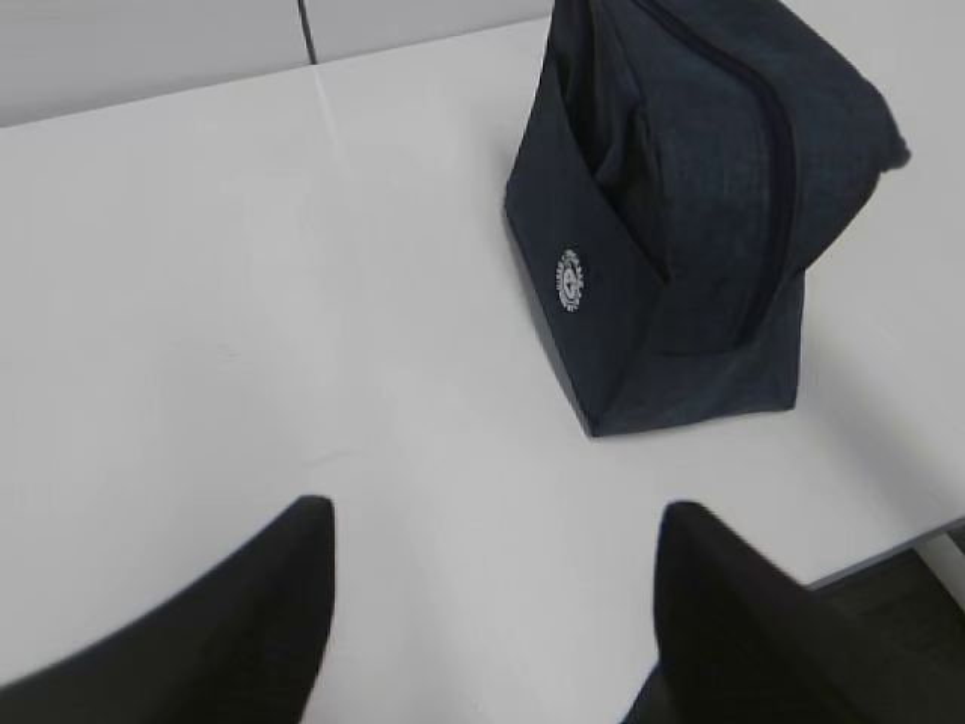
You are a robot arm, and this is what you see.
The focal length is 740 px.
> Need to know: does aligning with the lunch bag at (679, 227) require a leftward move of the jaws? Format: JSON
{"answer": false}
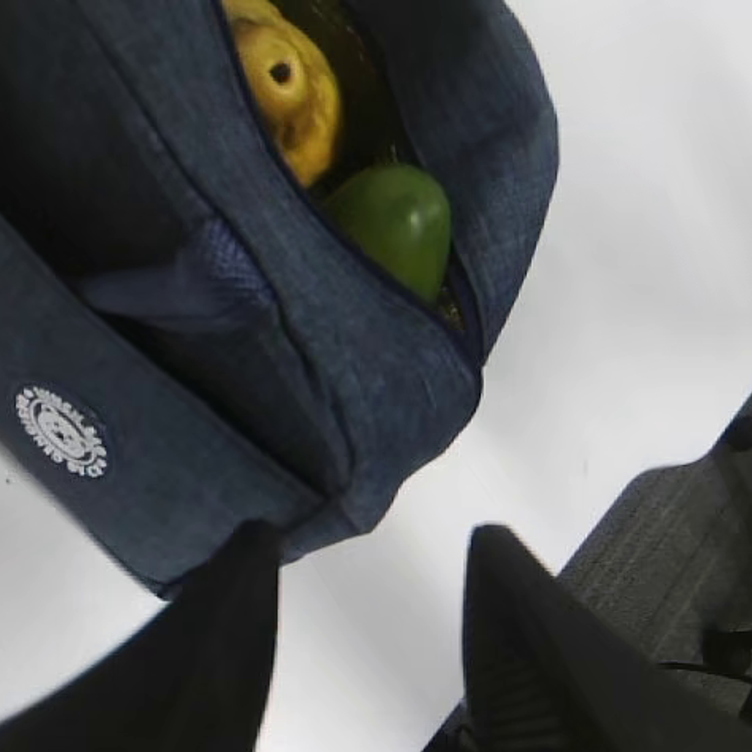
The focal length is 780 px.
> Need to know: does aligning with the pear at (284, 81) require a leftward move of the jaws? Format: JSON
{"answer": true}
